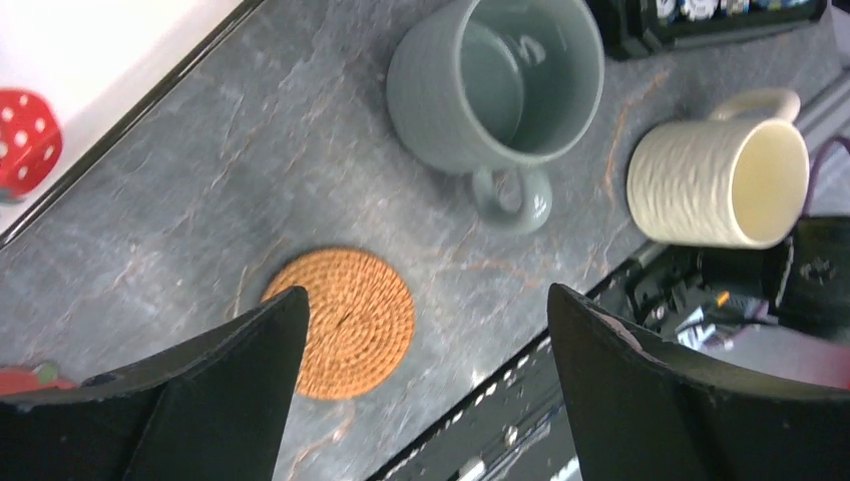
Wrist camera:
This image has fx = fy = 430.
gripper advance to level with the white-lined mug at (x=718, y=169) ... 140 mm
fingertips to the brown coaster at (x=361, y=303) ... 136 mm
the white-lined mug at (x=718, y=169) sideways correction ... Right 197 mm
the grey-green mug at (x=494, y=77) offset from the gripper tips along pointing direction ... 191 mm
left/right shift for the grey-green mug at (x=494, y=77) ... Right 46 mm
